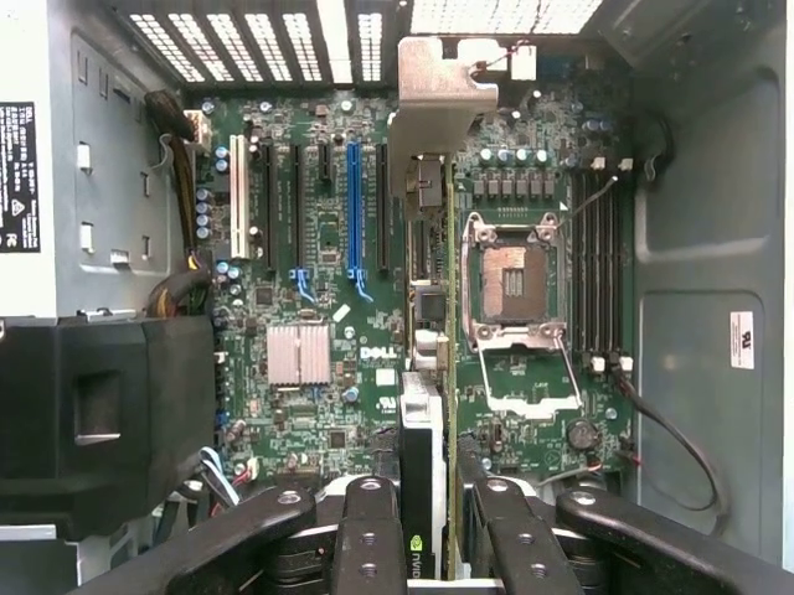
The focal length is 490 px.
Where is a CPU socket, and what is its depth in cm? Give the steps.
Position in the image: (514, 284)
Opposite edges: (514, 224), (514, 345)
Size in pixels = 345 − 224 = 121 px
Real size ≈ 8.7 cm
Distance = focal length × real size / size in pixels = 490 × 8.7 / 121 = 35.2 cm
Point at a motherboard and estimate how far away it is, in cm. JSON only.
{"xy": [329, 303], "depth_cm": 35.7}
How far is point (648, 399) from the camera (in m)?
0.350
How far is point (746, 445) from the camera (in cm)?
25.4
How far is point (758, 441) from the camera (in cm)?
24.4
